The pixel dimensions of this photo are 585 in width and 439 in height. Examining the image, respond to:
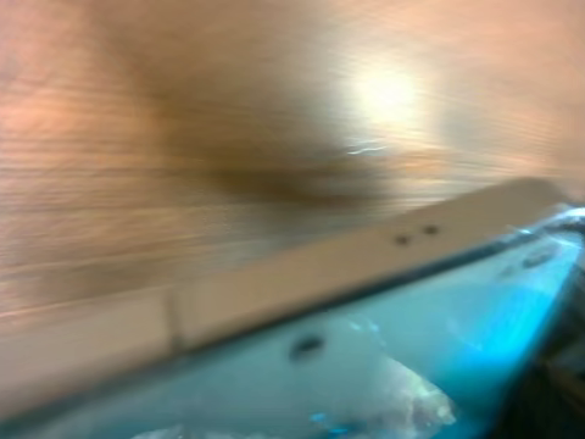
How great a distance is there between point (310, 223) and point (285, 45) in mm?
79

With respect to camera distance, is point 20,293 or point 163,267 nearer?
point 20,293

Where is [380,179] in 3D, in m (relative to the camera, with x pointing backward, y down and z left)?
(-0.205, -0.021, -0.047)

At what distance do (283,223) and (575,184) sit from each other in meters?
0.336

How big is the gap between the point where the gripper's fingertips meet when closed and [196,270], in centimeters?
8.5

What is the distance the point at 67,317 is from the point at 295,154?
104mm

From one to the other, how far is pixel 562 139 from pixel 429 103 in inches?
7.24

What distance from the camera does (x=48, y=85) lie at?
0.117 meters

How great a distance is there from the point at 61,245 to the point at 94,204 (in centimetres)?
1.7

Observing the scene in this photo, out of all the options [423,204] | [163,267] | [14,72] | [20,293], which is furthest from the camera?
[423,204]

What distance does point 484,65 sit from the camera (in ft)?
0.720

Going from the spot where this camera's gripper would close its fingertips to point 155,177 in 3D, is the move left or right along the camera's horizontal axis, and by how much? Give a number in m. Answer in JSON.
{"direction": "left", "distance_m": 0.055}

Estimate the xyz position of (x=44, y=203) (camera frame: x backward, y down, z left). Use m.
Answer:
(-0.127, -0.005, 0.075)

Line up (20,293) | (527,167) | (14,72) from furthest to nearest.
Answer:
(527,167) → (20,293) → (14,72)

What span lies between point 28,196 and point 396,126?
0.511 ft

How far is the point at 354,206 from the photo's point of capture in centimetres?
20.1

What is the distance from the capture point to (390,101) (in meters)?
0.189

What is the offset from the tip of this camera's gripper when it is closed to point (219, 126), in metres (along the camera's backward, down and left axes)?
(-0.053, -0.068, 0.034)

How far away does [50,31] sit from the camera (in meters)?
0.113

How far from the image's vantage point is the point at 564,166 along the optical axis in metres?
0.331

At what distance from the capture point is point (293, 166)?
0.172 metres

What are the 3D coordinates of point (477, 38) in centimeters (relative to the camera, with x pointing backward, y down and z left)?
(-20.7, -9.9, -10.1)

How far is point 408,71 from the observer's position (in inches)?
7.42

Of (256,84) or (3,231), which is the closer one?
(3,231)

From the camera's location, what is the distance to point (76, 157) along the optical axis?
127 mm
